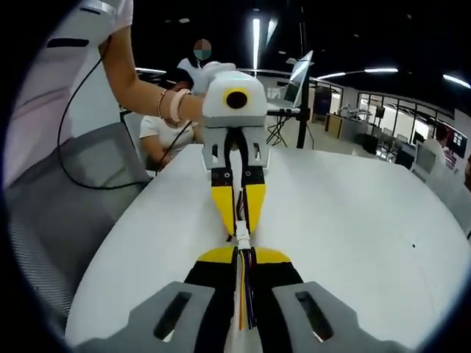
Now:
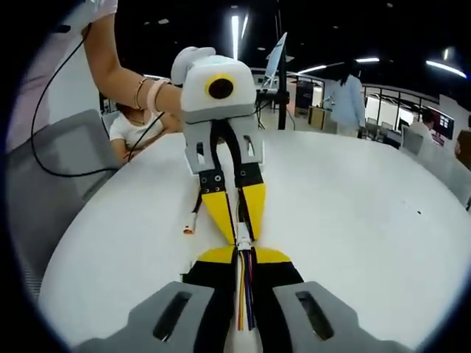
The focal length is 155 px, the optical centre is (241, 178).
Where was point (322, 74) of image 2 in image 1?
[341, 81]
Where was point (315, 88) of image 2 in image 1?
[333, 95]
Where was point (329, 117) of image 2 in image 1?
[346, 125]
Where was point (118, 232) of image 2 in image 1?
[161, 251]
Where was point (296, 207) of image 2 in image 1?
[308, 237]
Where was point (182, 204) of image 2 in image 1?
[217, 229]
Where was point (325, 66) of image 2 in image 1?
[344, 73]
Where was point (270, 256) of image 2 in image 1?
on the gripper
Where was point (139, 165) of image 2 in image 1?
[168, 180]
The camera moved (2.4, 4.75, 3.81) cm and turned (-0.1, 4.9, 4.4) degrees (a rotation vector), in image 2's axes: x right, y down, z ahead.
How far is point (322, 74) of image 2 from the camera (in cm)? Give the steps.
Same point in image 1: (341, 81)
Lens distortion: too large to triangulate
Estimated depth ≈ 469.5 cm
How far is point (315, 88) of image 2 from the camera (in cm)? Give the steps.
Same point in image 1: (333, 95)
Lens distortion: too large to triangulate
Estimated depth ≈ 486.9 cm
